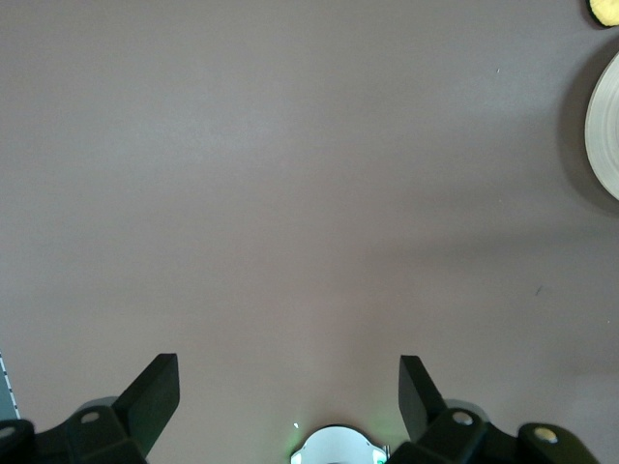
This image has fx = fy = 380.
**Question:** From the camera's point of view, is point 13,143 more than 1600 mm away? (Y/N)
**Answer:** N

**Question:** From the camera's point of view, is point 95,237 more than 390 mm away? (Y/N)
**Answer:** Y

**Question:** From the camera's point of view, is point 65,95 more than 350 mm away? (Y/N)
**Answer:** Y

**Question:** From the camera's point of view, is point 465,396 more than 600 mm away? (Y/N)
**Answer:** Y

